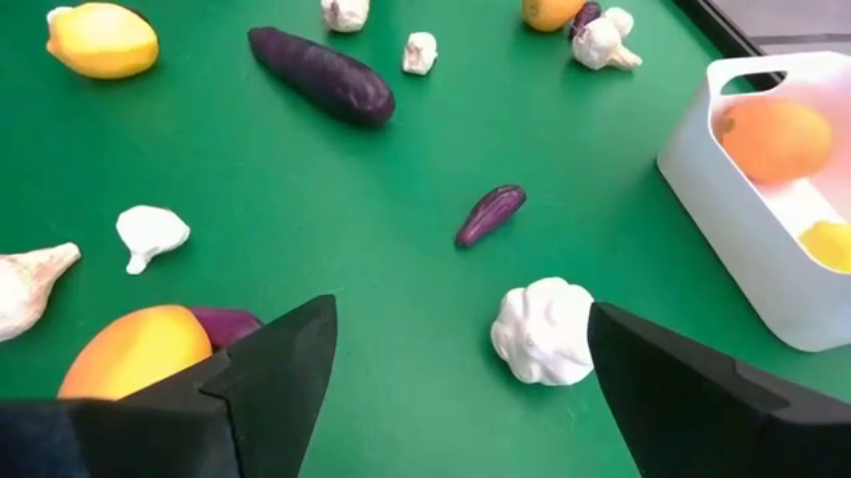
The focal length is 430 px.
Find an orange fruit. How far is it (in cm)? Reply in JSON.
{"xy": [133, 357], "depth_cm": 18.2}
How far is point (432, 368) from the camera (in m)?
0.242
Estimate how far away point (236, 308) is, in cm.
24.9
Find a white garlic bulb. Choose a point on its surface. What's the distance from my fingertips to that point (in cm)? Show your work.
Where the fingertips would meet: pixel (469, 314), depth ~ 10.9 cm
White garlic bulb: pixel (545, 331), depth ~ 21.3 cm
Ahead = object depth - fingertip depth = 21.3 - 10.9 = 10.4 cm
Right of the fingertips ~ 4.8 cm
Down from the fingertips ~ 2.6 cm
Straight-line distance = sqrt(ahead**2 + right**2 + down**2) = sqrt(10.4**2 + 4.8**2 + 2.6**2) = 11.7 cm
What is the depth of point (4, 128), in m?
0.305
